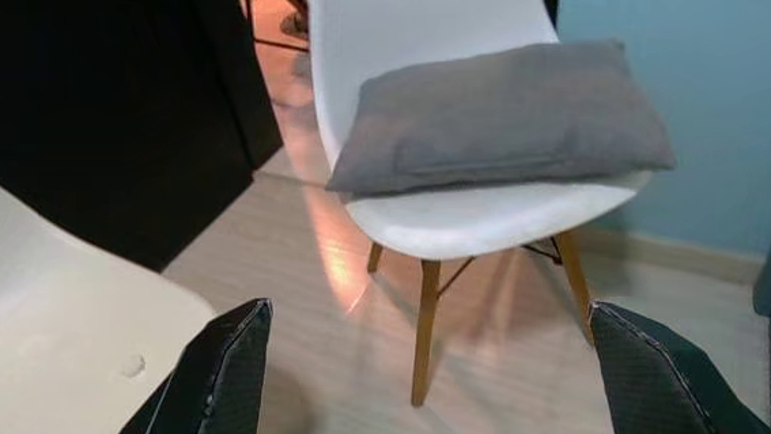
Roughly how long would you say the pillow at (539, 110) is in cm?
37.0cm

